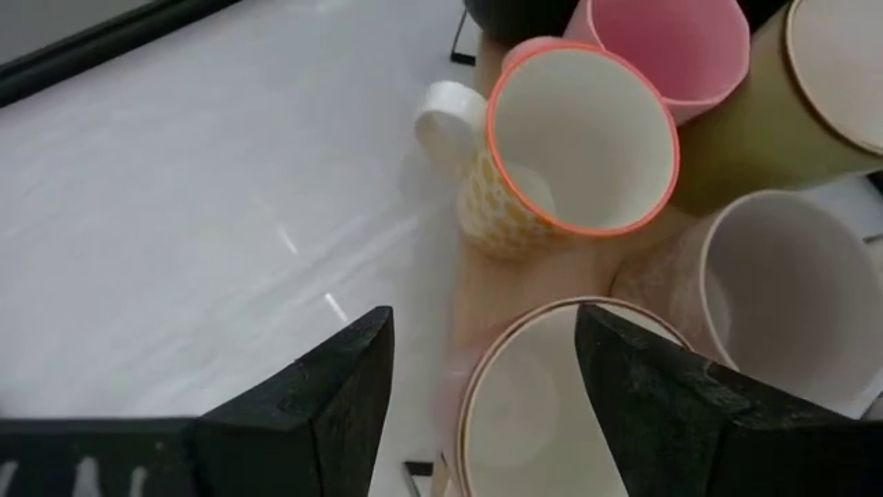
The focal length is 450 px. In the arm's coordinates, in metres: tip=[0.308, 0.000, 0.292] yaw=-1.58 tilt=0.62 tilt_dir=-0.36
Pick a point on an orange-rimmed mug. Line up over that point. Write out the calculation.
Orange-rimmed mug: at (573, 145)
Spot straight below the gripper: (378, 349)
Error right in the image ≈ 0.078 m
Error up in the image ≈ 0.099 m
Image right, in the arm's axes = (cos(yaw), sin(yaw)) = (cos(-1.58), sin(-1.58)) = (-0.009, -1.000)
Image up, in the arm's axes = (-sin(yaw), cos(yaw)) = (1.000, -0.009)
Move = error right · image right + error up · image up = 0.078 · (-0.009, -1.000) + 0.099 · (1.000, -0.009) = (0.098, -0.079) m
Goal = tip + move = (0.308, 0.000) + (0.098, -0.079) = (0.406, -0.079) m
Length of the move = √(0.098² + (-0.079)²) = 0.126 m
Lined up already (within 0.02 m)? 0.126 ≥ 0.02, so no
